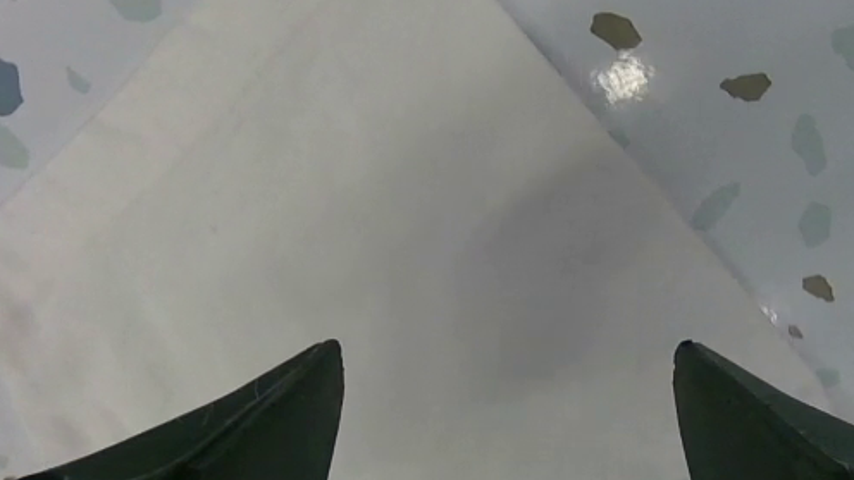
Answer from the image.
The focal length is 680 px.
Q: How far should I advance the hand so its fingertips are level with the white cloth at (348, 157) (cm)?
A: 7cm.
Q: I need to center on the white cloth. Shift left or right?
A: Left.
